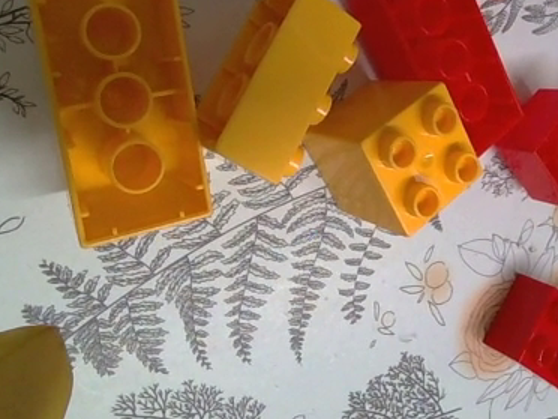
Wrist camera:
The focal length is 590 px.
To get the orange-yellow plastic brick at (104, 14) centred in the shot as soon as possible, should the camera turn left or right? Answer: left
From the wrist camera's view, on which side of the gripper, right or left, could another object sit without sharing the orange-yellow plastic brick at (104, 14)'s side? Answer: right
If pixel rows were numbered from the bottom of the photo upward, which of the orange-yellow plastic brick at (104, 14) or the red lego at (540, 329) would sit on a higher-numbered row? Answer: the orange-yellow plastic brick
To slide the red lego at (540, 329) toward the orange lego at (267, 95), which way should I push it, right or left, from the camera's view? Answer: left
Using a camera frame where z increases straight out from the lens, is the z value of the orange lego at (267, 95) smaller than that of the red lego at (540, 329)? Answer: yes
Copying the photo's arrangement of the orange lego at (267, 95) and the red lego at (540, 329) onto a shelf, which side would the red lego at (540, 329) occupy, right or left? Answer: right
